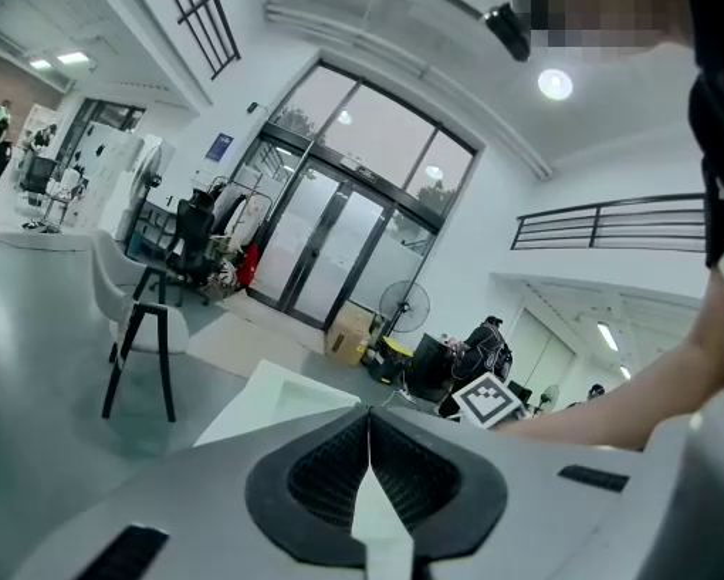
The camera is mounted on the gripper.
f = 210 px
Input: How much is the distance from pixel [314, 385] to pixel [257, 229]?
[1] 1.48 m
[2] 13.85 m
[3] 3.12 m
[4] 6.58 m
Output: 3
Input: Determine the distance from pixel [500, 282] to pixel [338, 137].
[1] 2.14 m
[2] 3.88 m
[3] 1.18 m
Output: 2
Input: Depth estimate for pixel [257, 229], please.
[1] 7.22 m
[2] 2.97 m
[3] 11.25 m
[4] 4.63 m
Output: 2
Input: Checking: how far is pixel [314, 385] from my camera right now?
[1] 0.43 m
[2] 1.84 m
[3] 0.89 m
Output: 1
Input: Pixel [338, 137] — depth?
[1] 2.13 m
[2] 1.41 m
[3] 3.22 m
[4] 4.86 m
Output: 3
